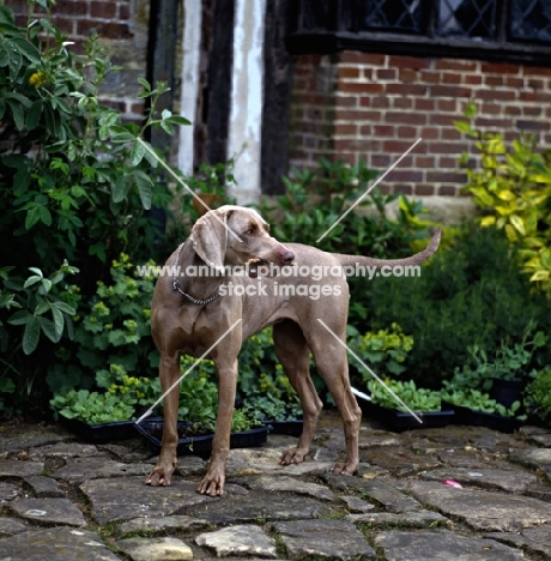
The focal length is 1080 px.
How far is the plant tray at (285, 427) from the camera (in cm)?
637.9
